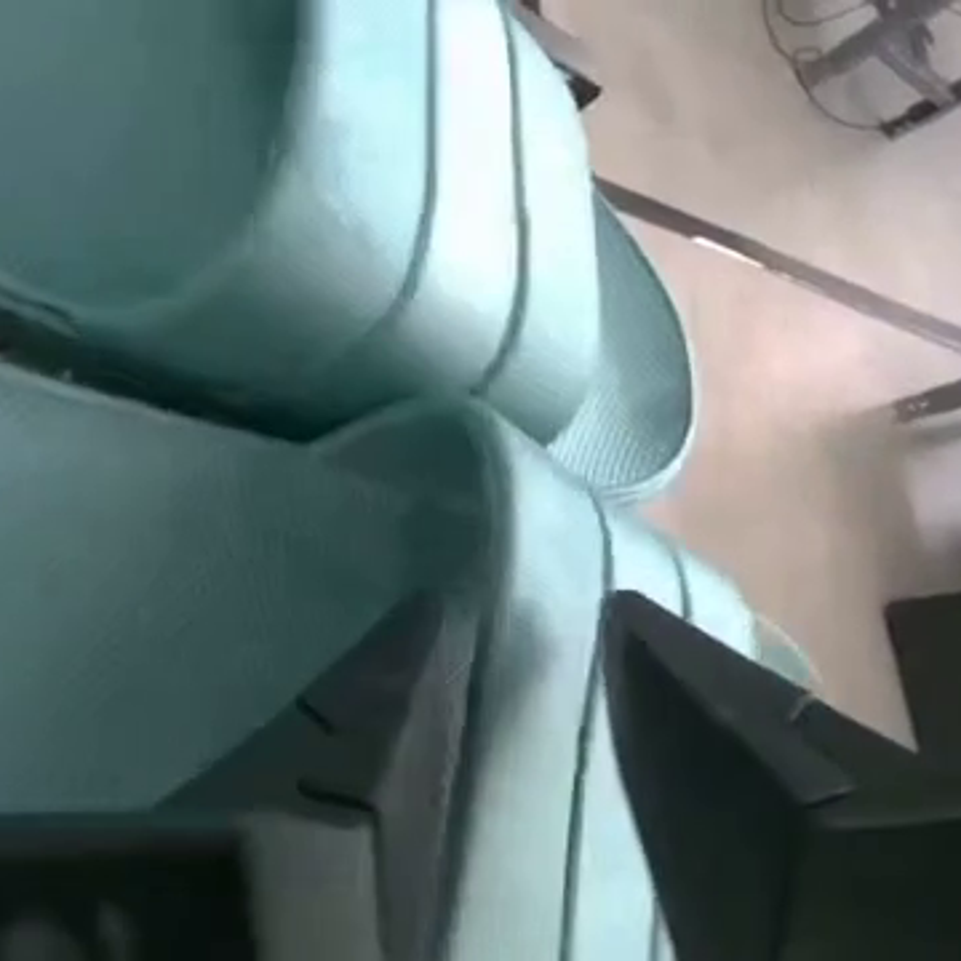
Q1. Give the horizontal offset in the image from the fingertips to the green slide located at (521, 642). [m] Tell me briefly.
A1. I'd say 0.003 m left.

